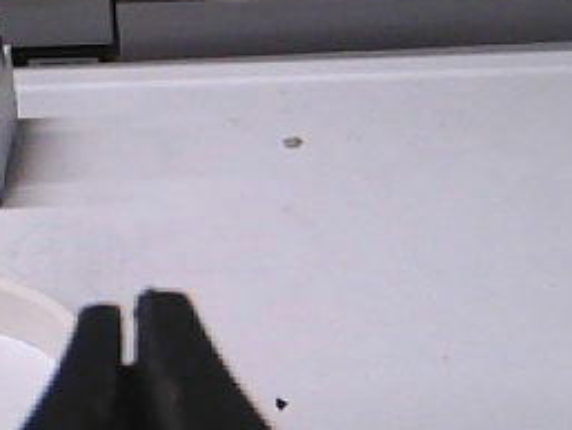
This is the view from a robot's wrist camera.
Operator: What's the depth to the clamp at <5, 306> (cm)?
Robot: 39.0
Operator: What's the depth to point <535, 90> (cm)?
Robot: 55.8
Operator: What's the depth to point <23, 290> (cm)?
Robot: 38.6
Operator: What's the depth to point <210, 243> (cm)?
Robot: 44.6
Operator: What's the depth to point <110, 150> (cm)?
Robot: 50.4
Operator: What's the depth to point <5, 402> (cm)?
Robot: 37.1
Operator: Camera-to-point <132, 128> range (cm)?
Robot: 52.2
